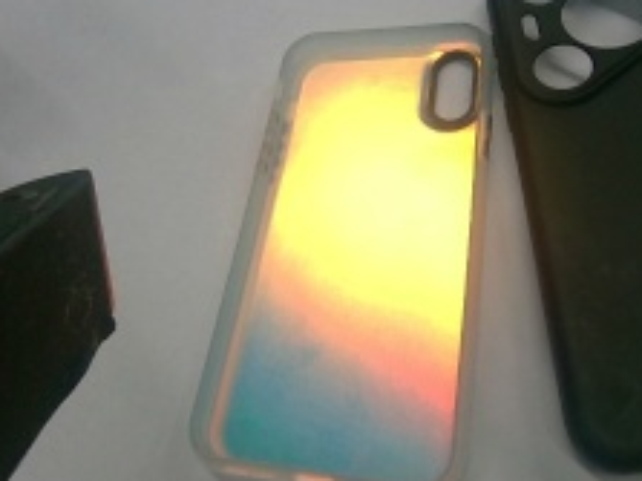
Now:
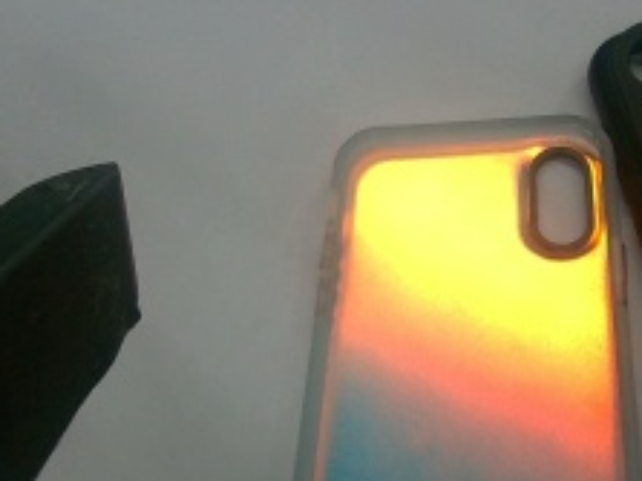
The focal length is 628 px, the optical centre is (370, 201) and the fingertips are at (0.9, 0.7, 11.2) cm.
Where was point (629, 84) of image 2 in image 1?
[511, 1]
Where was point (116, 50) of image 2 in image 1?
out of view
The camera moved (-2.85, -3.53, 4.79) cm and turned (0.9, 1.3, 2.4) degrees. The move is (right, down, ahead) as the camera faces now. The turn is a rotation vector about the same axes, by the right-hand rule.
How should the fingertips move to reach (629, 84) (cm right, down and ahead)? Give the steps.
In image 1: (511, 1)
Lens distortion: small
Corrected for the turn = (511, 1) rotated by (-0.9, -1.3, -2.4) degrees = (487, 7)
Shift in x = 487 - 629 = -142 px
Pixels from centre = 487 - 370 = 117 px
Depth = (focal length * move right - pixels from centre * move ahead) / shift = (628 * (-2.85) - 117 * 4.79) / (-142) = (-1789.8 - 560.43) / (-142) = -2350.23 / (-142) = 16.6 cm
Right of the camera = (x - centre x) * depth / focal length = (629 - 370) * 16.6 / 628 = 6.8 cm
Down from the camera = (y - centre y) * depth / focal length = (84 - 201) * 16.6 / 628 = -3.1 cm
Offset = (right, down, depth) - fingertips = (6.8, -3.1, 16.6) - (0.9, 0.7, 11.2) = (5.9, -3.8, 5.4) cm
Is that point where the fingertips would close? no
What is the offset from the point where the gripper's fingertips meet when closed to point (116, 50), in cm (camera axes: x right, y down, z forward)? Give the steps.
In image 1: out of view, so can't triangulate
Depth by eye ~ 23.4 cm
Right of the camera = (x - centre x) * depth / focal length = (116 - 370) * 23.4 / 628 = -9.5 cm
Down from the camera = (y - centre y) * depth / focal length = (50 - 201) * 23.4 / 628 = -5.6 cm
Offset = (right, down, depth) - fingertips = (-9.5, -5.6, 23.4) - (0.9, 0.7, 11.2) = (-10.4, -6.3, 12.2) cm
Is that point where the fingertips would close? no
